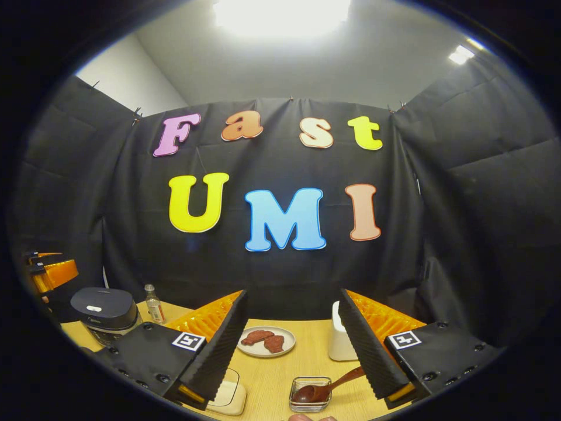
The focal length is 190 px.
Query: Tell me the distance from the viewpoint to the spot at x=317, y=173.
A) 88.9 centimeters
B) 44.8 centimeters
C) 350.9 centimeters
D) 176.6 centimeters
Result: A) 88.9 centimeters
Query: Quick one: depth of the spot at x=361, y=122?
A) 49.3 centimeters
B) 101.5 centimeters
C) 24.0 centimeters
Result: B) 101.5 centimeters
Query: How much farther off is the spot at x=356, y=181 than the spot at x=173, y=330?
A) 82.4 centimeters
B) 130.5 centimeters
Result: A) 82.4 centimeters
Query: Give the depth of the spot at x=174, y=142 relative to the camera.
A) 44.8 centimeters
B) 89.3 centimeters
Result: B) 89.3 centimeters
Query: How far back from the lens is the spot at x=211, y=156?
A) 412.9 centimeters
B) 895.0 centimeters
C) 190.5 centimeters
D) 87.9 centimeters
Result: D) 87.9 centimeters
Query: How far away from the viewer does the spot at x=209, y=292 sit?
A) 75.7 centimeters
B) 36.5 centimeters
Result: A) 75.7 centimeters
